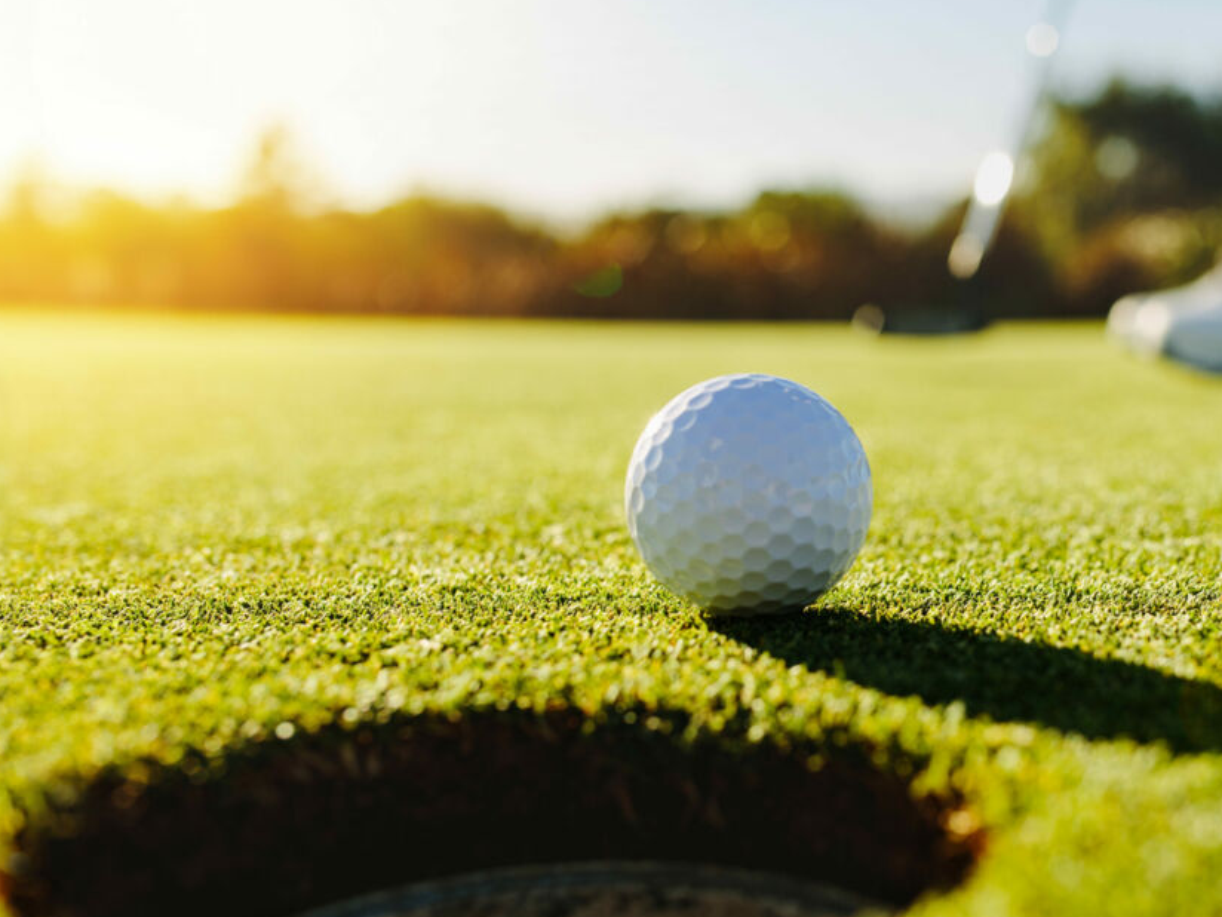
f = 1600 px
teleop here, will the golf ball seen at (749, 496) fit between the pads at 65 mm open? Yes.
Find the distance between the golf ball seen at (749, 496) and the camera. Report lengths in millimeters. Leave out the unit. 277
